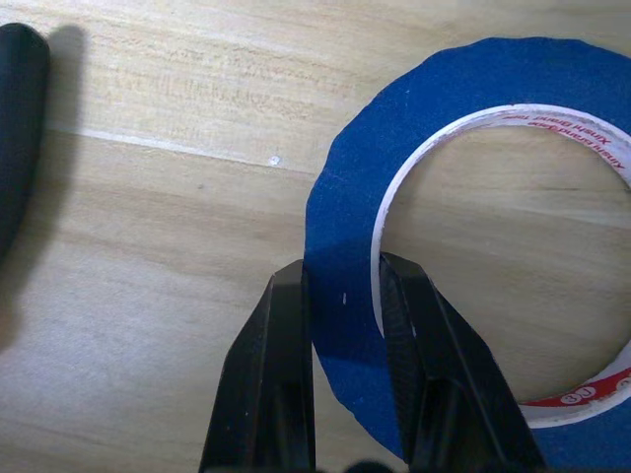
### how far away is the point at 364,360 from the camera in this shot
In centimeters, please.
9.7 cm

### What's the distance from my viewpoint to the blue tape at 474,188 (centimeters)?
11.4 cm

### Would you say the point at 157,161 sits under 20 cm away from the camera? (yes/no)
yes

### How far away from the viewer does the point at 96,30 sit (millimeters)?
121 mm

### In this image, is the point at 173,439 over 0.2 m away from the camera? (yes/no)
no

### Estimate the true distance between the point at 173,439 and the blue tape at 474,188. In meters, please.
0.116 m

